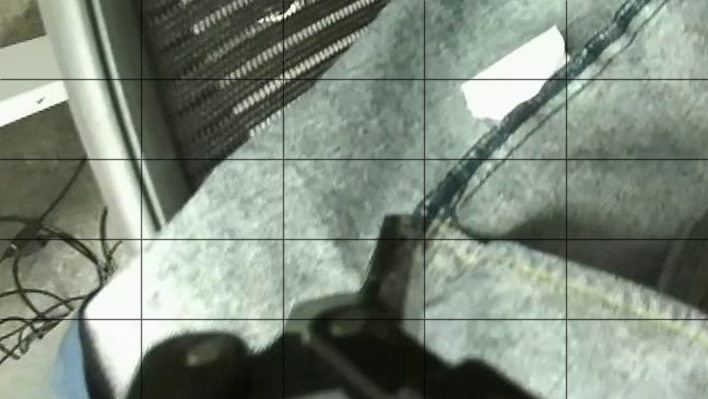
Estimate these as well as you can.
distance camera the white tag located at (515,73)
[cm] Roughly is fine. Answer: 29 cm
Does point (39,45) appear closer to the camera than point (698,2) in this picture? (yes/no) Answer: no
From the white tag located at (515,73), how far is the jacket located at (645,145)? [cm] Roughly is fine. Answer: 5 cm
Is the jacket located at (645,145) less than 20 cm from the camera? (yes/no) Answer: no
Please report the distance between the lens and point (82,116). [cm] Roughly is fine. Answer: 27 cm
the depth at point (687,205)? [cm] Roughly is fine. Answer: 27 cm
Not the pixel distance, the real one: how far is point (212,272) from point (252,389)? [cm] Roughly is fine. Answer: 15 cm
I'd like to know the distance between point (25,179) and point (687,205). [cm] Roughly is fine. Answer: 159 cm
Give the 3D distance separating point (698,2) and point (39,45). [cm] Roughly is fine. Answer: 70 cm
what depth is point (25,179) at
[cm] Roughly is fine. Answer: 168 cm
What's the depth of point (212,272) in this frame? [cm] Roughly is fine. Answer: 26 cm
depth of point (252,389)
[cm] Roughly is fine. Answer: 11 cm
